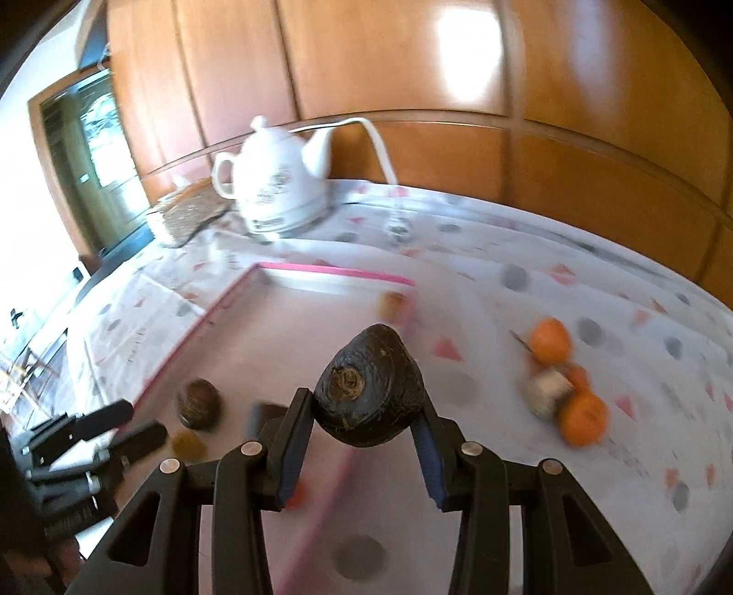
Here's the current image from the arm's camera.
- To pick up the dark root vegetable at pixel column 370, row 391, how wide is it across? Answer in centimeters.
- 4.2 cm
- How far from the camera would you say the white kettle is? Answer in centimeters.
- 34.4 cm
- dist the white kettle at pixel column 278, row 172 to the dark root vegetable at pixel column 370, row 391? Answer in centimeters.
- 35.8 cm
